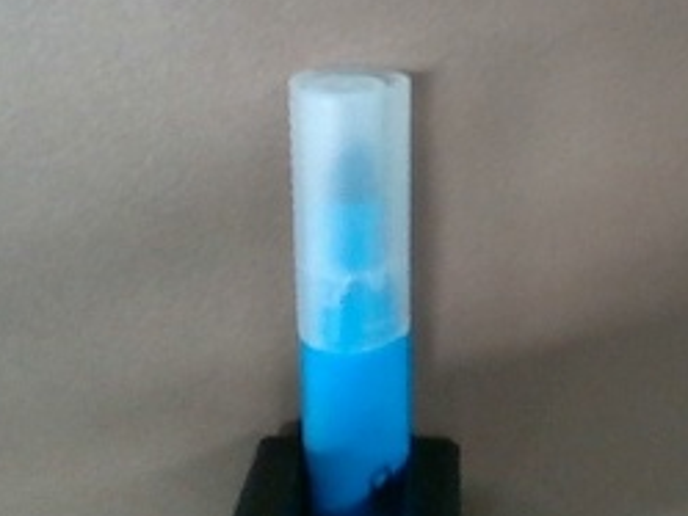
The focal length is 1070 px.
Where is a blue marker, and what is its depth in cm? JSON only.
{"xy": [352, 114], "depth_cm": 13.4}
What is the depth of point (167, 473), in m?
0.163
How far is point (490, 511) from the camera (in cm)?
15.9
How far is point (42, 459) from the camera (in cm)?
16.5
